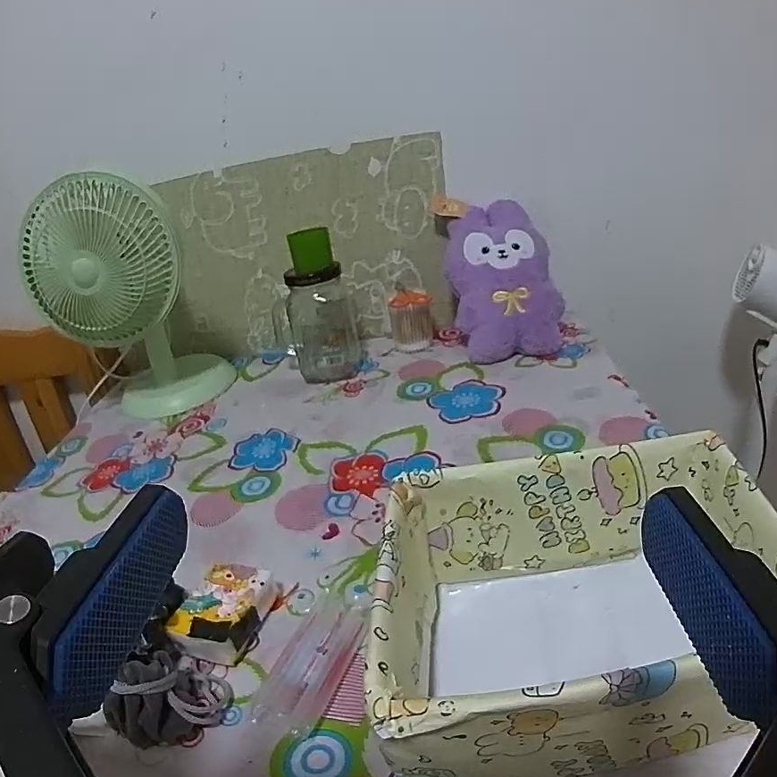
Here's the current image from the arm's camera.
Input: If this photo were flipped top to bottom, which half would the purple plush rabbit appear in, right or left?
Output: Right.
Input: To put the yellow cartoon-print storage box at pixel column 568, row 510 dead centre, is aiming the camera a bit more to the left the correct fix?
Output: No.
